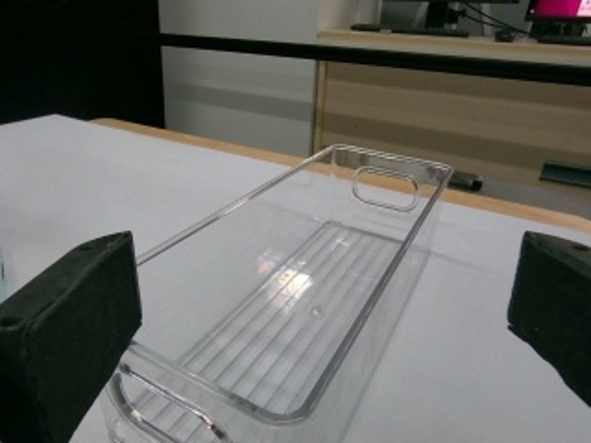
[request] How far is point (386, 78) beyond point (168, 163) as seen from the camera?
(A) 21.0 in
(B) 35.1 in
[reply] (B)
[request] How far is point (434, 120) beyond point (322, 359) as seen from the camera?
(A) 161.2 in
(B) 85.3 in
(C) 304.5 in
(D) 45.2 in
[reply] (D)
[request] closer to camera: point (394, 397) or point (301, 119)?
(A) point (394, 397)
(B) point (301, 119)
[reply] (A)
